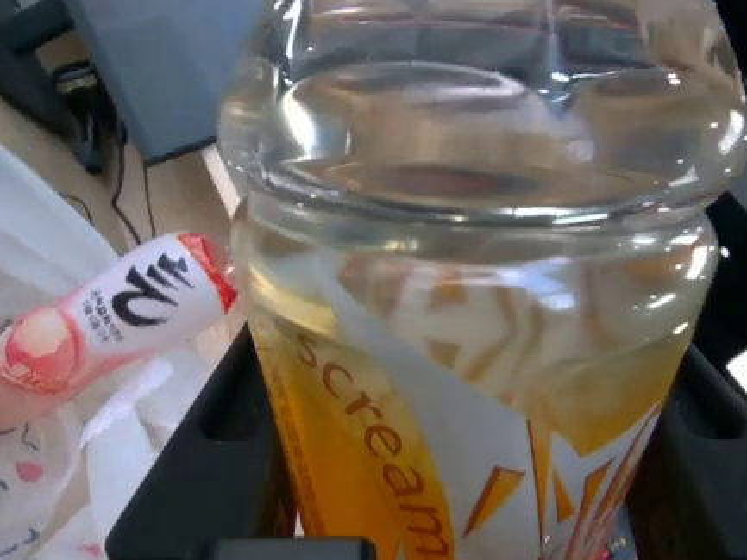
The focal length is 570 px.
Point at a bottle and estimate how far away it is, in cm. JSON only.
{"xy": [25, 362], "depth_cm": 33.1}
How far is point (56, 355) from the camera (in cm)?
33.5
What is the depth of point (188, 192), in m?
0.78
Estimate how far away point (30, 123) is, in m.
0.66
